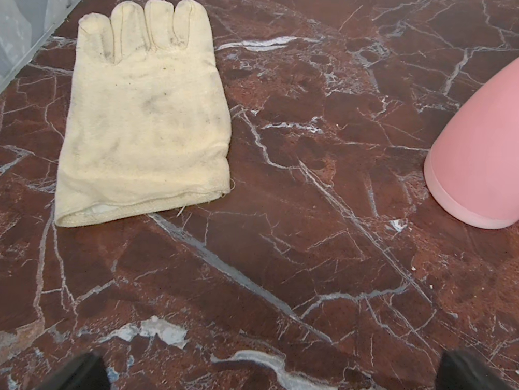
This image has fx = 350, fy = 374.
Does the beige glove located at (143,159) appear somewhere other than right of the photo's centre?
yes

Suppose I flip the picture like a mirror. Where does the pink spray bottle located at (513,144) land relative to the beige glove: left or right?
left

